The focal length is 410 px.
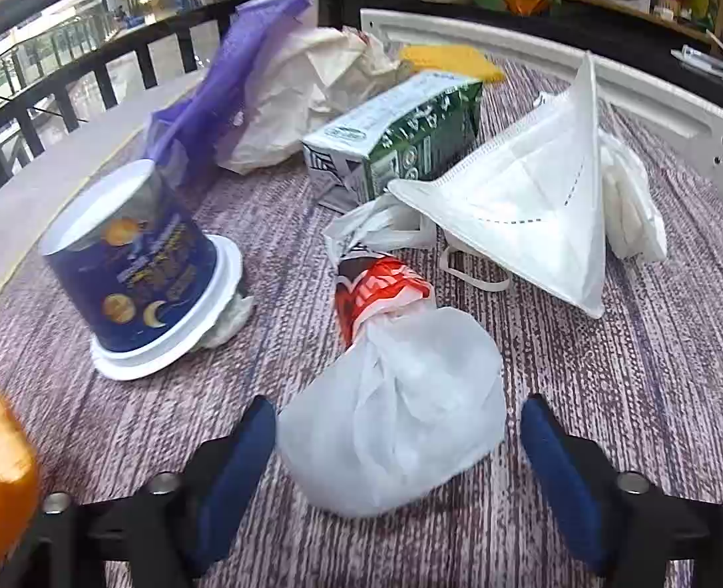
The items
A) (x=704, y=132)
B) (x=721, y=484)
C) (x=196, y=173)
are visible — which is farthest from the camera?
(x=704, y=132)

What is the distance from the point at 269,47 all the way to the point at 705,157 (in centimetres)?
54.3

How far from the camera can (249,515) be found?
122 mm

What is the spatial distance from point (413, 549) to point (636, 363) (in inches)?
4.59

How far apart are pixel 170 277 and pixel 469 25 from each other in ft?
2.192

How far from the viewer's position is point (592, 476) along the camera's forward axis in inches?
2.83

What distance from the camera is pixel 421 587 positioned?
3.98 inches

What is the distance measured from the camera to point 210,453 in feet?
0.284

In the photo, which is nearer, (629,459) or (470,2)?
(629,459)

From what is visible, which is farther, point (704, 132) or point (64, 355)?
point (704, 132)

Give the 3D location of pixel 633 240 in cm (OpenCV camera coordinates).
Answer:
(12.3, -2.5, 15.6)

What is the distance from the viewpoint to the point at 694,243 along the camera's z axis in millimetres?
185

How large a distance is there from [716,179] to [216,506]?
2.066 ft

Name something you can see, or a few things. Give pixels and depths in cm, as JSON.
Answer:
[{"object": "knotted white plastic bag", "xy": [399, 433], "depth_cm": 10.5}, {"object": "red wrapper", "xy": [379, 286], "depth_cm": 14.0}]

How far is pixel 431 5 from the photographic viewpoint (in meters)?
0.617

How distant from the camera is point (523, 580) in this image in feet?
0.319

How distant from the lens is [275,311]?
18.3 cm

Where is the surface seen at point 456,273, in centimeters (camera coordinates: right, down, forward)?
(4.3, -0.9, 18.5)
